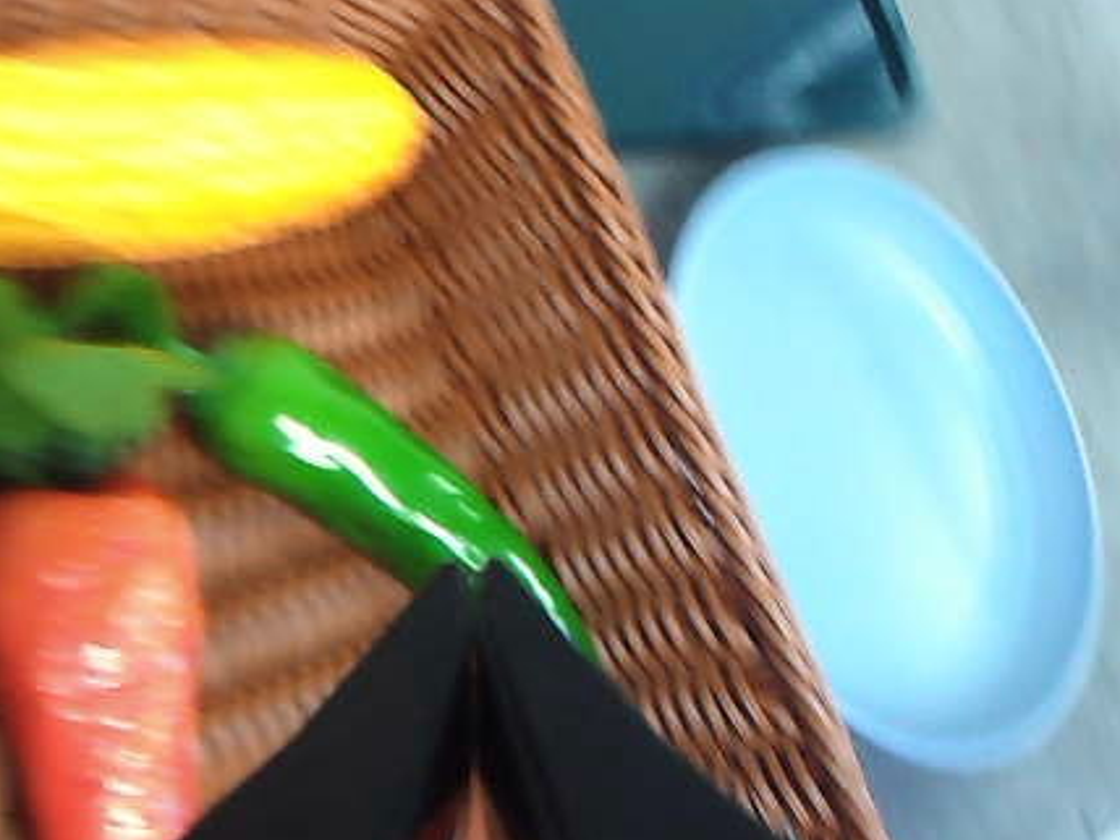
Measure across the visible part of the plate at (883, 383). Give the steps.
True size ≈ 20.8 cm
Edges: (781, 151), (1035, 743)
Size in the image = sqrt((1035 - 781)^2 + (743 - 151)^2) = 644 px
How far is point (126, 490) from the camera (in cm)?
22.3
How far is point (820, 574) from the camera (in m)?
0.383
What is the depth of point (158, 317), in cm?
24.1
